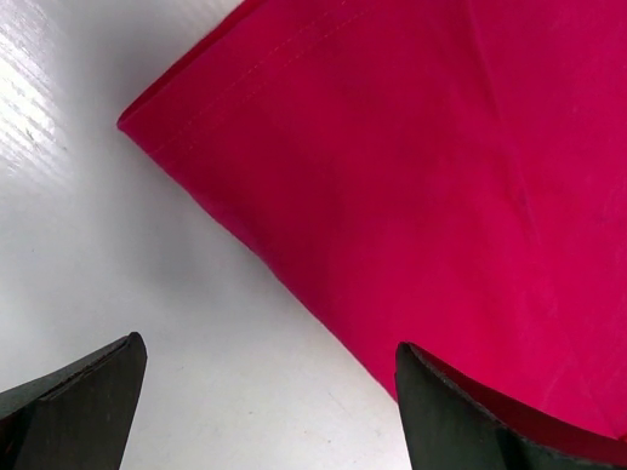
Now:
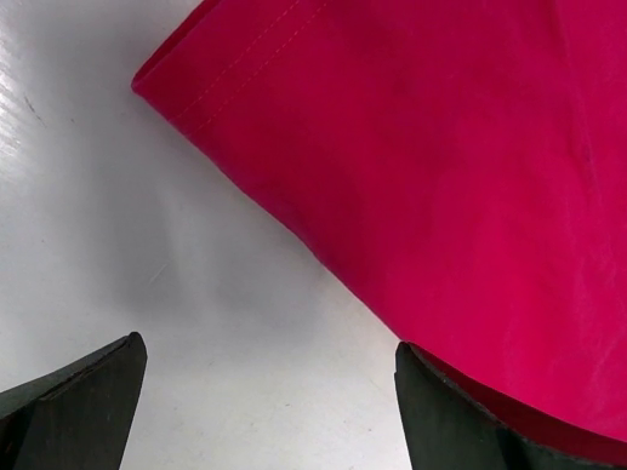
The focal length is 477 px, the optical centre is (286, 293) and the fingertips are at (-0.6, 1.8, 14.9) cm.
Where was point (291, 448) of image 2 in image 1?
[254, 455]
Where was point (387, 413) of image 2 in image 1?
[346, 425]
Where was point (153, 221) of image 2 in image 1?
[133, 238]
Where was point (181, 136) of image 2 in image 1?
[159, 168]
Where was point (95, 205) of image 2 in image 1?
[81, 222]
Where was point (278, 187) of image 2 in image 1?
[245, 215]
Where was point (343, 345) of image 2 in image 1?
[303, 359]
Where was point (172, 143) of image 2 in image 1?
[151, 173]
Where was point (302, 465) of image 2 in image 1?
out of view
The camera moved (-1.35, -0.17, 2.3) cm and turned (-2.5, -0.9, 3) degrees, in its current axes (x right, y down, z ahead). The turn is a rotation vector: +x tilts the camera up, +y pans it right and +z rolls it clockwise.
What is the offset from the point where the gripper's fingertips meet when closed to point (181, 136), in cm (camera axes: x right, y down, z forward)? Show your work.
Match in image 1: (159, 168)
Lens distortion: small
Corrected for the turn = (159, 168) rotated by (2.5, 0.9, -3) degrees = (159, 153)
Shift in x = 159 − 181 = -22 px
Pixels from centre = 159 − 286 = -127 px
Depth = (focal length × move right − pixels from centre × move ahead) / shift = (477 × (-1.35) − (-127) × 2.3) / (-22) = (-643.95 − (-292.1)) / (-22) = -351.85 / (-22) = 16.0 cm
Right of the camera = (x − centre x) × depth / focal length = (181 − 286) × 16.0 / 477 = -3.5 cm
Down from the camera = (y − centre y) × depth / focal length = (136 − 293) × 16.0 / 477 = -5.3 cm
Offset = (right, down, depth) − fingertips = (-3.5, -5.3, 16.0) − (-0.6, 1.8, 14.9) = (-2.9, -7.1, 1.1) cm
Would closing now pinch that exact spot? no
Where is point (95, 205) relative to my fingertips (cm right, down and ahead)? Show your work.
Match in image 1: (81, 222)
Lens distortion: small
Corrected for the turn = (81, 222) rotated by (2.5, 0.9, -3) degrees = (84, 212)
Shift in x = 84 − 95 = -11 px
Pixels from centre = 84 − 286 = -202 px
Depth = (focal length × move right − pixels from centre × move ahead) / shift = (477 × (-1.35) − (-202) × 2.3) / (-11) = (-643.95 − (-464.6)) / (-11) = -179.35 / (-11) = 16.3 cm
Right of the camera = (x − centre x) × depth / focal length = (95 − 286) × 16.3 / 477 = -6.5 cm
Down from the camera = (y − centre y) × depth / focal length = (205 − 293) × 16.3 / 477 = -3.0 cm
Offset = (right, down, depth) − fingertips = (-6.5, -3.0, 16.3) − (-0.6, 1.8, 14.9) = (-5.9, -4.8, 1.4) cm
Would closing now pinch that exact spot? no
